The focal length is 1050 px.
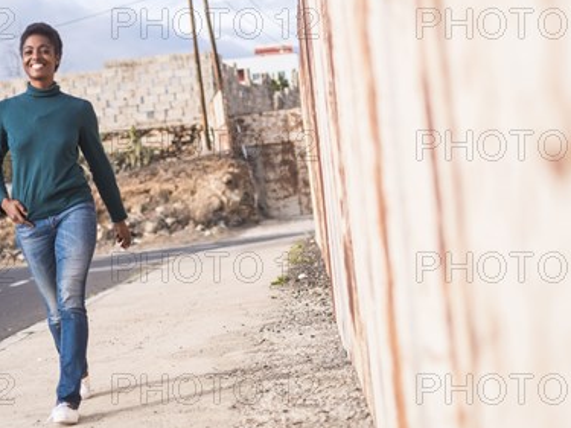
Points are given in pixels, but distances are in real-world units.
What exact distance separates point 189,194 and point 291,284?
17.9 metres

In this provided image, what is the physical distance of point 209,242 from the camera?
21.9m

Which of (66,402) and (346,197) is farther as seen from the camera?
(66,402)

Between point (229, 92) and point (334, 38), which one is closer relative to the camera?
point (334, 38)

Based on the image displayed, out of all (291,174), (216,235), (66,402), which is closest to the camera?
(66,402)

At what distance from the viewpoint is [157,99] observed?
34295 mm

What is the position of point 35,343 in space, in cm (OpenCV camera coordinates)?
(-161, 84, 679)

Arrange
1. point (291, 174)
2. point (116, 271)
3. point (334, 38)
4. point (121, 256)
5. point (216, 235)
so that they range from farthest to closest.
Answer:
1. point (291, 174)
2. point (216, 235)
3. point (121, 256)
4. point (116, 271)
5. point (334, 38)

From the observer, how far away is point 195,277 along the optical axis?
36.5 feet

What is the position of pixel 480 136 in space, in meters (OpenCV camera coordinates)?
(0.28, -0.11, 1.53)

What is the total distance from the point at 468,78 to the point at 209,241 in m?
21.2

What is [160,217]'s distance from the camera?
25.5m

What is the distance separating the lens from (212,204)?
26061 mm

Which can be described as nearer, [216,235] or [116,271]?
[116,271]

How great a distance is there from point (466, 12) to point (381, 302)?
705 mm

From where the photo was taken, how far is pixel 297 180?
31.2m

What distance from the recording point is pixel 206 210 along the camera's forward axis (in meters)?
25.9

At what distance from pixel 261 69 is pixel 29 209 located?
49.7m

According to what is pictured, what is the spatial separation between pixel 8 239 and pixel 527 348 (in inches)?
987

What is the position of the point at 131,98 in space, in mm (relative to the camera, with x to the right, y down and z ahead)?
(-5016, -3774, 34149)

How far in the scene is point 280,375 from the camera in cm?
439

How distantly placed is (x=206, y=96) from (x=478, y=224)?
108ft

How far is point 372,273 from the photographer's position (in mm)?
2179
